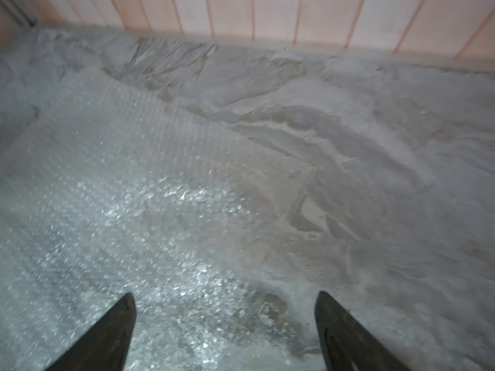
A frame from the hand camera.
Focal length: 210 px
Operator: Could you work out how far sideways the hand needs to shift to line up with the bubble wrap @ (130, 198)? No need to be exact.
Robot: From here, 5 inches left.
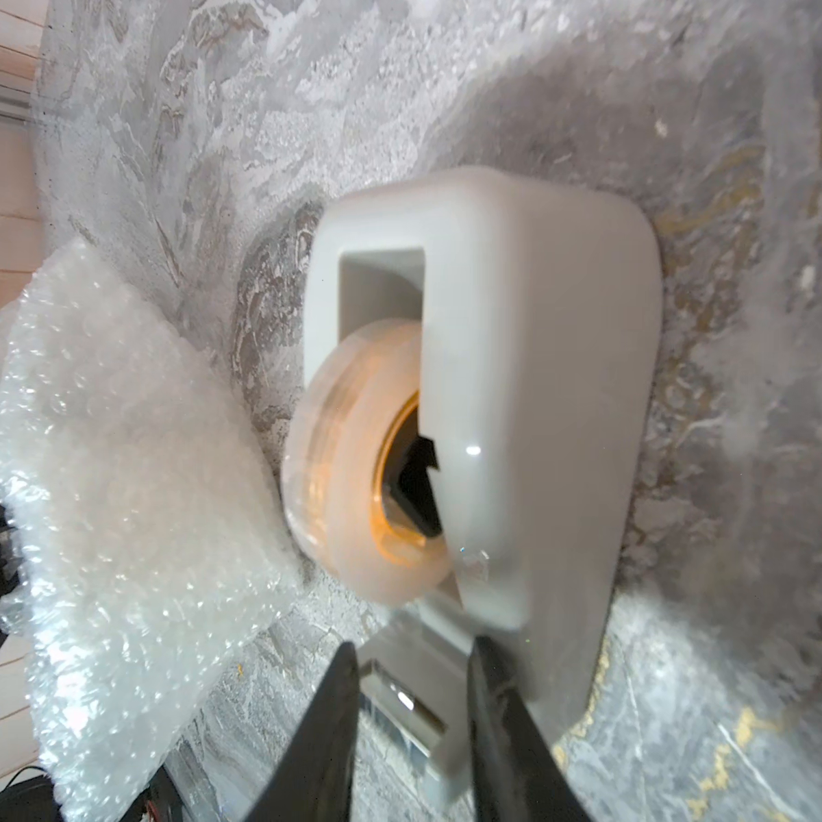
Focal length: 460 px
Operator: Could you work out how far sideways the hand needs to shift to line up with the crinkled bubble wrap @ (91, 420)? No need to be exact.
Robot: From here, 5 inches left.
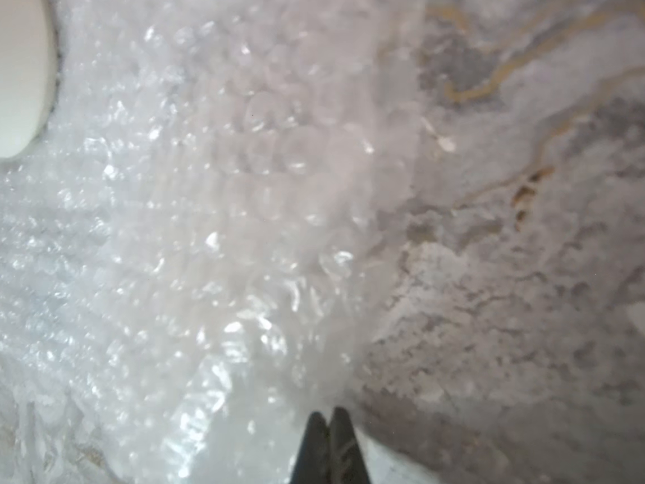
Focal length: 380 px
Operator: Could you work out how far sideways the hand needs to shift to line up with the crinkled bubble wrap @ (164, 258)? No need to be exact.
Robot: From here, 2 inches left.
